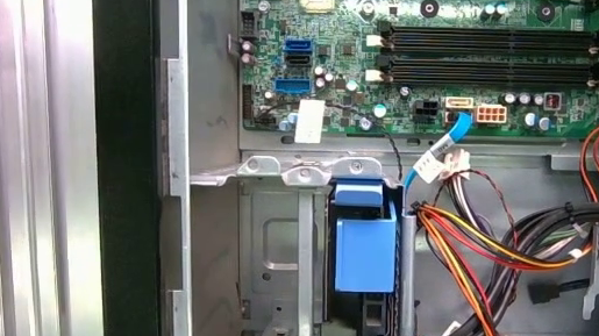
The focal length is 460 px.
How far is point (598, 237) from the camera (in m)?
0.263
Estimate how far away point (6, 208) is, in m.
0.321
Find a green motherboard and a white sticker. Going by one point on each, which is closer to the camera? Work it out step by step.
Green motherboard: pixel (392, 9), depth ≈ 29.2 cm
White sticker: pixel (309, 123), depth ≈ 23.9 cm
Depths: 23.9 < 29.2
Answer: white sticker
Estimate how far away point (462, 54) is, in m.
0.291
